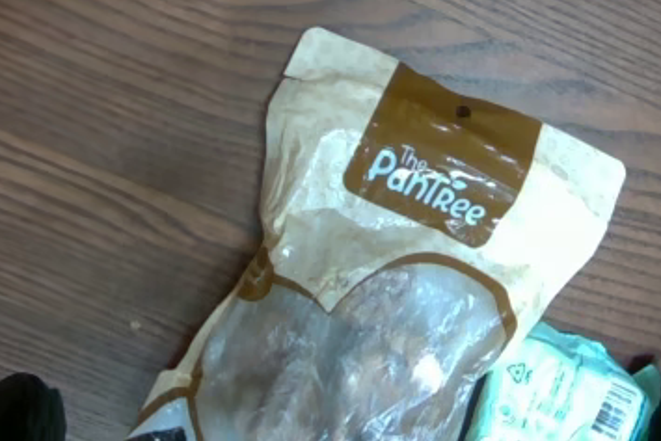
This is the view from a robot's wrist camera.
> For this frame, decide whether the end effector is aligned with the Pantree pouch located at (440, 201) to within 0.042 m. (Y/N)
N.
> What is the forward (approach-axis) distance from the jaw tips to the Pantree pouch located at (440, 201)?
0.154 m.
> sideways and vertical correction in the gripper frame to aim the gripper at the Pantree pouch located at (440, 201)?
0.039 m to the right and 0.040 m down.
